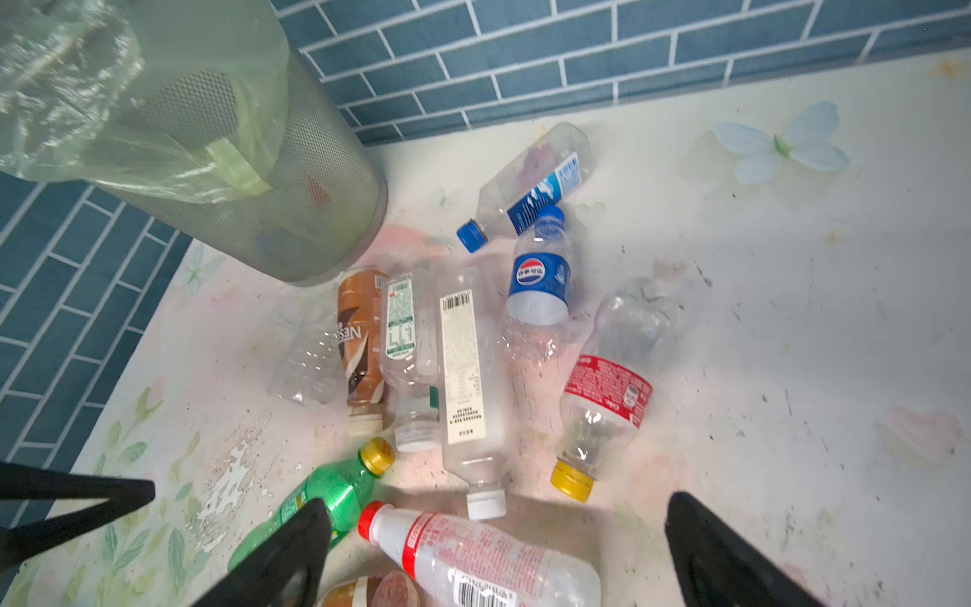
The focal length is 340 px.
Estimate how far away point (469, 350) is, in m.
0.298
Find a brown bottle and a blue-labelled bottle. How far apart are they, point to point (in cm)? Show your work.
Brown bottle: at (359, 292), depth ≈ 36.4 cm
Blue-labelled bottle: at (547, 171), depth ≈ 35.3 cm
Offset in the image plane ≈ 23.1 cm
Depth offset = 36.4 - 35.3 = 1.1 cm
Distance = √(offset in the image plane² + depth offset²) = √(23.1² + 1.1²) = 23.1 cm
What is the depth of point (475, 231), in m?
0.372
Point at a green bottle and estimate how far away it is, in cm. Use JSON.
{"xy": [342, 483], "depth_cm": 30.2}
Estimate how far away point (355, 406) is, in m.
0.350
